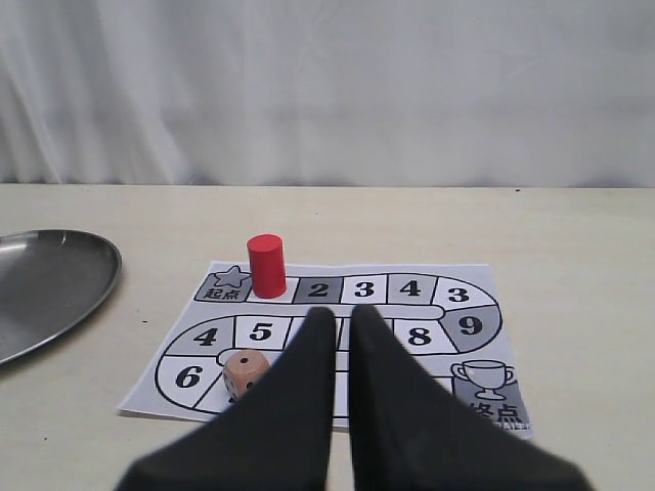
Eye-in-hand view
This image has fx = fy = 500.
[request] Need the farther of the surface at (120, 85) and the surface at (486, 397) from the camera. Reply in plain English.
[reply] The surface at (120, 85).
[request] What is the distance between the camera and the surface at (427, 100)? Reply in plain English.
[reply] Close to 0.672 m.
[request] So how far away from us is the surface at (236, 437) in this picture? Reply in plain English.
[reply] I'd estimate 0.063 m.
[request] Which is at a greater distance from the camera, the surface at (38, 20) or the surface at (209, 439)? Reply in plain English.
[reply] The surface at (38, 20) sits farther back.
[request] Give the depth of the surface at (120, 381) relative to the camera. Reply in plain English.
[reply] I'd say 0.408 m.
